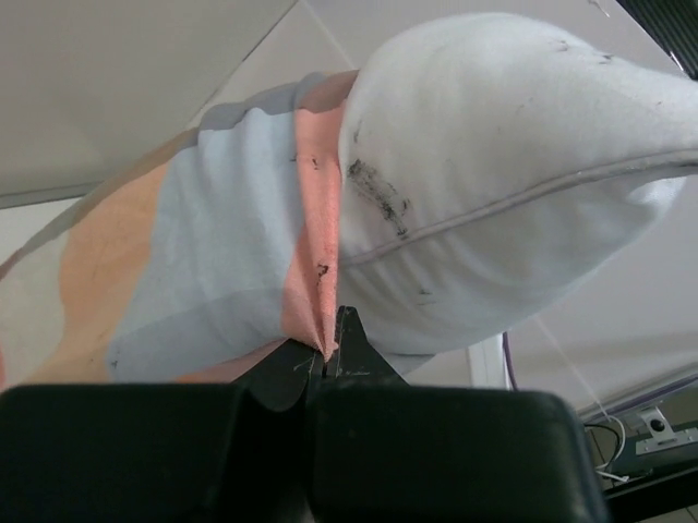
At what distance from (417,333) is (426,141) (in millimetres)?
72

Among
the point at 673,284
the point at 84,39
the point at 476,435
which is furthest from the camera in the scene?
the point at 673,284

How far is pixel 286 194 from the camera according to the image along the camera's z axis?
13.8 centimetres

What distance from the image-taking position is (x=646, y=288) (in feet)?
2.599

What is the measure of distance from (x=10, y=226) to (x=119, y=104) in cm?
27.4

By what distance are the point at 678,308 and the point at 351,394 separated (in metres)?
0.970

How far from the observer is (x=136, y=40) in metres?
0.630

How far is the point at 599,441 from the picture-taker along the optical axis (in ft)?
2.840

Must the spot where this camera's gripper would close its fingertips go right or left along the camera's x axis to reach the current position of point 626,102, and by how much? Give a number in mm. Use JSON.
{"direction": "right", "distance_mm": 82}

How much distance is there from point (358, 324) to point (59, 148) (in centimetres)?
82.1

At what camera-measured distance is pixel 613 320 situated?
2.733ft

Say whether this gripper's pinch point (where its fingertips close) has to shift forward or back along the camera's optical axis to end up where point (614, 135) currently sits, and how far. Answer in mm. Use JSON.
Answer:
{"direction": "back", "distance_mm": 35}

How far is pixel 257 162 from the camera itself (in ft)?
0.478

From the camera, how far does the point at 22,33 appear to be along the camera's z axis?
488 millimetres

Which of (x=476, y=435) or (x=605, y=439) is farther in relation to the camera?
(x=605, y=439)

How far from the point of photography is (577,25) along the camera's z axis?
0.691m

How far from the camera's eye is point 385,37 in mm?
799

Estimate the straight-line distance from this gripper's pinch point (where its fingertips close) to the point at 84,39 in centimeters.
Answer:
62.1

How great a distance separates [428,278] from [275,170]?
0.208ft

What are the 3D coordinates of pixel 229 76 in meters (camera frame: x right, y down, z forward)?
(-0.257, -0.406, 0.915)

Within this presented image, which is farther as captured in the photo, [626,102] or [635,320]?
[635,320]

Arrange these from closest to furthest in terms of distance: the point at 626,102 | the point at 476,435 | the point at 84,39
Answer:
the point at 476,435
the point at 626,102
the point at 84,39

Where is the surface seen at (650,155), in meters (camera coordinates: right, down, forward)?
(0.079, -0.029, 0.111)

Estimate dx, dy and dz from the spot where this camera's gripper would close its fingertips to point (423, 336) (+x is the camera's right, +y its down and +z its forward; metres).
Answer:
(0.035, 0.011, 0.017)

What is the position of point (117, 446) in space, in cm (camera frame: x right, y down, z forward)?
(-1.7, 1.3, 3.1)

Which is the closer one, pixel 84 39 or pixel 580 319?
pixel 84 39

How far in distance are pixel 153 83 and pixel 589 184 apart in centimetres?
81.2
